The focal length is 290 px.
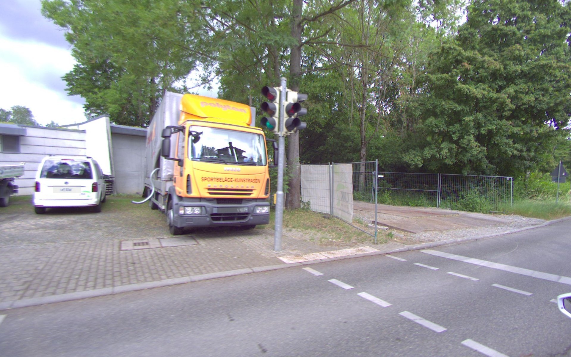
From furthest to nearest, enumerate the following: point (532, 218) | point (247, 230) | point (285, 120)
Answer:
point (532, 218), point (247, 230), point (285, 120)

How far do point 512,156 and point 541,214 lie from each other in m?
3.34

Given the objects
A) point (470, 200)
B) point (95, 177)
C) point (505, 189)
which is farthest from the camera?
point (505, 189)

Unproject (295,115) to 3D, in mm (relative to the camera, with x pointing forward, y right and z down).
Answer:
(5915, 157, -1255)

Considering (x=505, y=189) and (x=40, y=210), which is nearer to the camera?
(x=40, y=210)

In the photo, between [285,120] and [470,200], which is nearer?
[285,120]

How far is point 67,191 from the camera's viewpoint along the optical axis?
912cm

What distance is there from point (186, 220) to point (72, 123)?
14.4 meters

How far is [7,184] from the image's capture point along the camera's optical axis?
10762 millimetres

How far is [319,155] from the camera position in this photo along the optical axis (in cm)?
2746

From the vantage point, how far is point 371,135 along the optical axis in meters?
19.4

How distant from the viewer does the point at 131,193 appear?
16095 millimetres

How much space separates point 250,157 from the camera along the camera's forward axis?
8310mm

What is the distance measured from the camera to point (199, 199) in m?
6.36

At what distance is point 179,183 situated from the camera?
21.6 ft

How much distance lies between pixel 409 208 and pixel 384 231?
5432 mm

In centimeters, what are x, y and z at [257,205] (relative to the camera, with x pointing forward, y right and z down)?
(714, -75, 57)

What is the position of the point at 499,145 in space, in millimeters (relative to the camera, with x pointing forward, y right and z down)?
(14569, 10519, -1704)

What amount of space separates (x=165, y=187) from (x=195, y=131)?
208 cm

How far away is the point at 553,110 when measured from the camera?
14.2 meters

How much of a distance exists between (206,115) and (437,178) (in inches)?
610

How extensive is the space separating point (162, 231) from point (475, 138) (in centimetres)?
1626

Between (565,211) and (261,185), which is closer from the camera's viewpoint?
(261,185)
